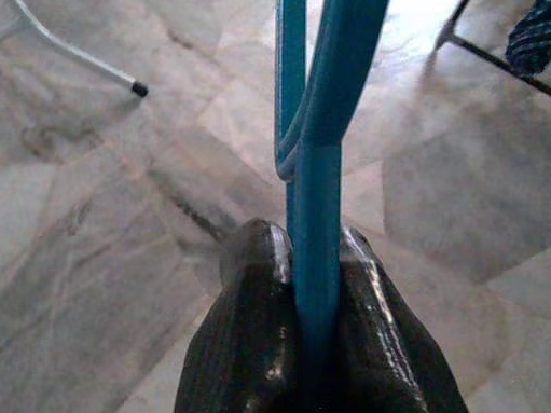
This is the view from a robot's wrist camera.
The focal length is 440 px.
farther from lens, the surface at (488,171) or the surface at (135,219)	the surface at (488,171)
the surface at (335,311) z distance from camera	6.5 centimeters
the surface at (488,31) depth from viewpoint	109.8 centimeters
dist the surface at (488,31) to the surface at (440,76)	22.6 centimeters
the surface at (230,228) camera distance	77.7 centimeters
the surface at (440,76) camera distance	100.3 centimeters
